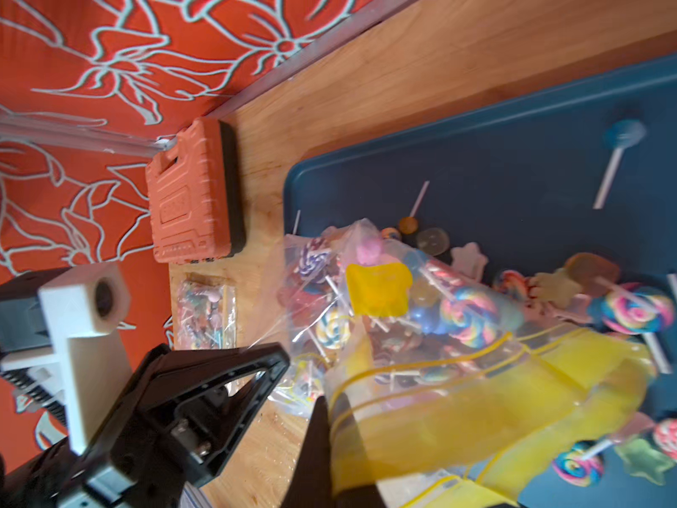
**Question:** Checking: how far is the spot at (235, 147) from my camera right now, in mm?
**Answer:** 429 mm

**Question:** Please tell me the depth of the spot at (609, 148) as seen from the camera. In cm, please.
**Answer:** 16.1 cm

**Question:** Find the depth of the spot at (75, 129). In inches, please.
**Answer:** 22.2 in

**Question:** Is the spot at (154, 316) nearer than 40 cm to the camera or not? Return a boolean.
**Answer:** false

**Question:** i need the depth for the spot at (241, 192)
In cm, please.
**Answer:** 43.6 cm

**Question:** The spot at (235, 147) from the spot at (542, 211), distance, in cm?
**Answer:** 40.0 cm

